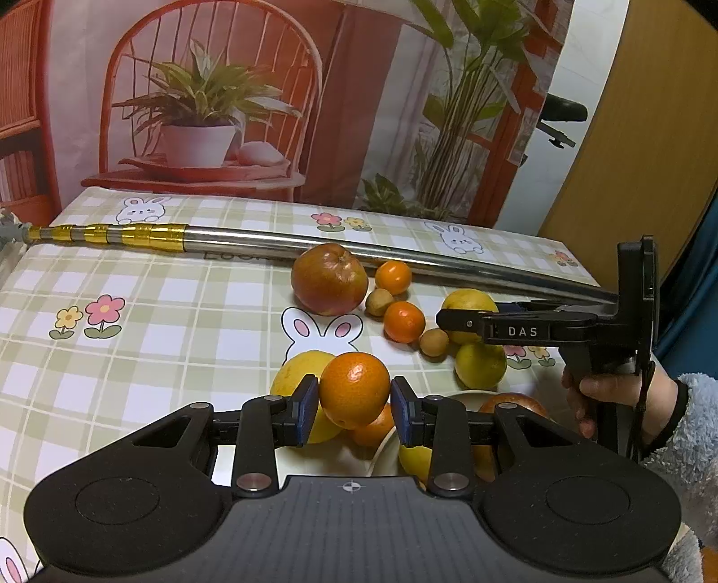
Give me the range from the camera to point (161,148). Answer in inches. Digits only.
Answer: 18.8
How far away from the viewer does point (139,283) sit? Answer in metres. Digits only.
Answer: 0.268
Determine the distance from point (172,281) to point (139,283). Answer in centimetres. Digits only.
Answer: 3.4
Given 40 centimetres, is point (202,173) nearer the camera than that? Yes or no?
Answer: No
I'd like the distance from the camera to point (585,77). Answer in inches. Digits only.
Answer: 26.8
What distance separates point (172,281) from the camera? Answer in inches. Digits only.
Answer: 11.1
